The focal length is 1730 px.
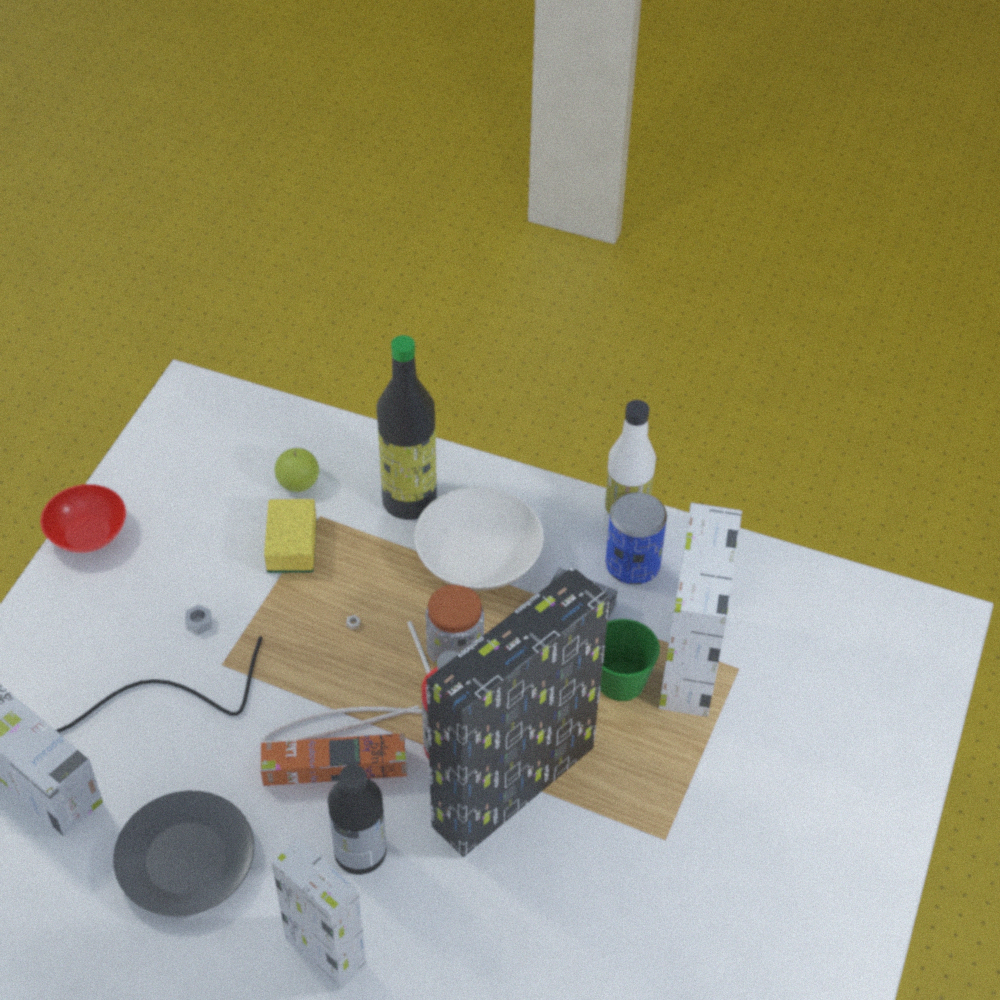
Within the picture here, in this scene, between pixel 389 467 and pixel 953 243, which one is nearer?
pixel 389 467

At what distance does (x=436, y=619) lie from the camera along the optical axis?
2.129 m

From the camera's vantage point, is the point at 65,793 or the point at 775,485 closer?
the point at 65,793

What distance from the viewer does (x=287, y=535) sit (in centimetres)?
228.0

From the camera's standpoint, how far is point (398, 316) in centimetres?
347.7

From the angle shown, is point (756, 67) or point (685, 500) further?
point (756, 67)

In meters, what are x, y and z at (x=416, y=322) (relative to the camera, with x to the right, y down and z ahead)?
(-0.167, -0.355, 3.467)

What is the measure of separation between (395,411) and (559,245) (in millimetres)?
1499

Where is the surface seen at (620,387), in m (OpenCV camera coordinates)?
(0.234, -0.218, 3.360)

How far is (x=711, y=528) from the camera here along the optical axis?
207.5 centimetres

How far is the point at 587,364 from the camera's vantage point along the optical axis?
133.79 inches

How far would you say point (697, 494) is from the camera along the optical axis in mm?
3189

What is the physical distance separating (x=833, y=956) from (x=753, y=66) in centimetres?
257.3

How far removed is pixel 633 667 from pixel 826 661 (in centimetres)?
24.9

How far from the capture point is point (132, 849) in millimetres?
2018

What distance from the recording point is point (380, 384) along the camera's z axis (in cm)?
335.7

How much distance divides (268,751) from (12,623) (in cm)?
41.2
